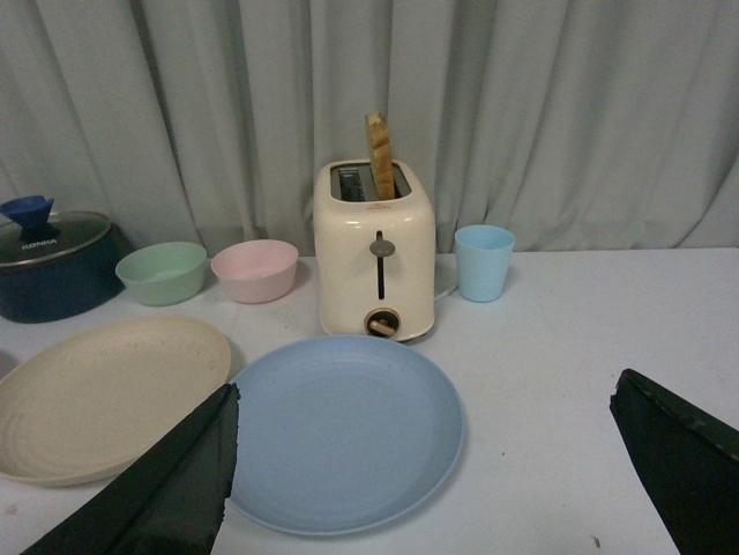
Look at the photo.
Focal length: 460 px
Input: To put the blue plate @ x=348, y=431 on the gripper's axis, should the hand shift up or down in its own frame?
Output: down
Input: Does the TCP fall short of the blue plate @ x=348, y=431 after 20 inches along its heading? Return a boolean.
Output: False
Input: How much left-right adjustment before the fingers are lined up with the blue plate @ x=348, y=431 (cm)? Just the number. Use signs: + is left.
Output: 2.9
